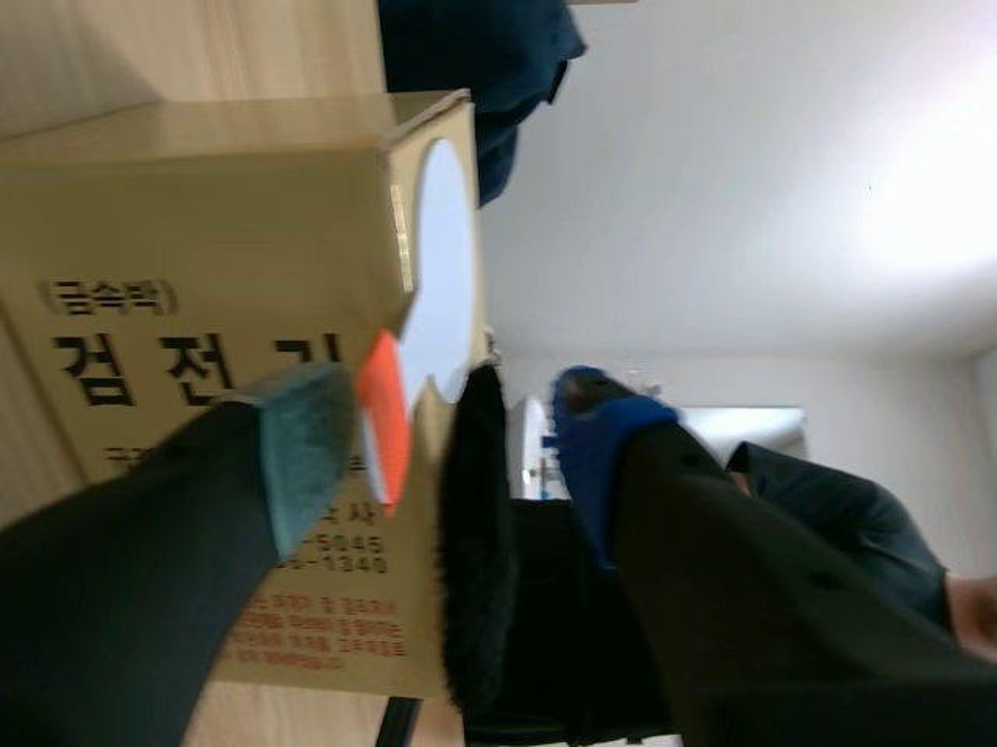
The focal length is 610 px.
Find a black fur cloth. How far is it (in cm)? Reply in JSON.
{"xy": [479, 568], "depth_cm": 17.6}
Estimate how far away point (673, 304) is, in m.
2.078
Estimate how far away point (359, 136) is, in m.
0.126
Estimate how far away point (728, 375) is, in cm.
249.0
